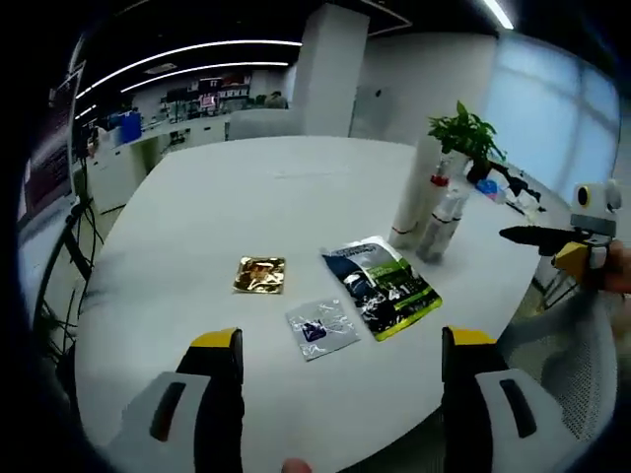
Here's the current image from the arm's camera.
Query: Which one is more distant from the lens: the larger green-and-black pouch at x=381, y=287 or the small silver sachet at x=321, y=327?
Result: My answer is the larger green-and-black pouch.
Query: Which one is more distant from the lens: the spot at pixel x=278, y=416 or the gold sachet at x=260, y=274?
Result: My answer is the gold sachet at x=260, y=274.
Query: Which one is more distant from the lens: the spot at pixel x=382, y=418 or the spot at pixel x=385, y=214?
Result: My answer is the spot at pixel x=385, y=214.
Query: Which one is more distant from the lens: the spot at pixel x=302, y=397 or the spot at pixel x=452, y=227?
Result: My answer is the spot at pixel x=452, y=227.
Query: Which one is more distant from the lens: the spot at pixel x=390, y=88 or the spot at pixel x=273, y=282?
Result: My answer is the spot at pixel x=390, y=88.
Query: how far apart the larger green-and-black pouch at x=381, y=287 and the gold sachet at x=260, y=274
[cm]
Result: 16.0 centimetres or so.
Query: how far between the small silver sachet at x=321, y=327 and the spot at pixel x=278, y=416
[cm]
Result: It's about 11.0 centimetres.
